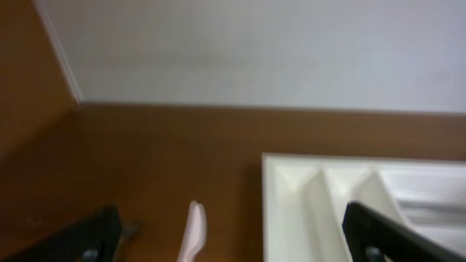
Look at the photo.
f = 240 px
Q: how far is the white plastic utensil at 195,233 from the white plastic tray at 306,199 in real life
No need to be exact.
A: ~7 inches
